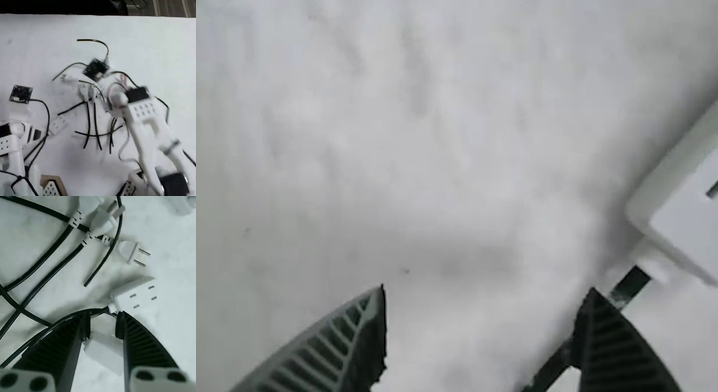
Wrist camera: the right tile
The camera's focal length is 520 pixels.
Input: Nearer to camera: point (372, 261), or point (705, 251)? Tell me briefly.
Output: Comparing how far point (372, 261) and point (705, 251) are from the camera, the nearer is point (705, 251).
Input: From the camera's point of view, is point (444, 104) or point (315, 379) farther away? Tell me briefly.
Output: Of the pair point (315, 379) and point (444, 104), the one farther out is point (444, 104).
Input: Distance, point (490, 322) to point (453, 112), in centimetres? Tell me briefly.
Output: The segment joining point (490, 322) and point (453, 112) has a length of 6.0 cm.
